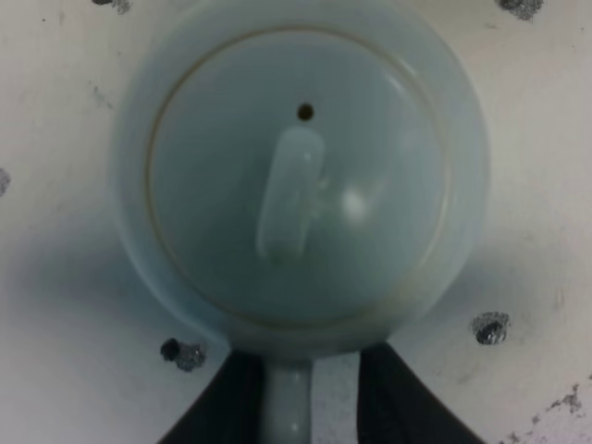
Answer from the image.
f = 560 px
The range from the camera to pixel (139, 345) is 171mm.
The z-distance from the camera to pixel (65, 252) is 166mm.
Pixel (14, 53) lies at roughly 155mm from the camera.
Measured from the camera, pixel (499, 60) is 153mm away.
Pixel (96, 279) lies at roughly 167mm from the camera.
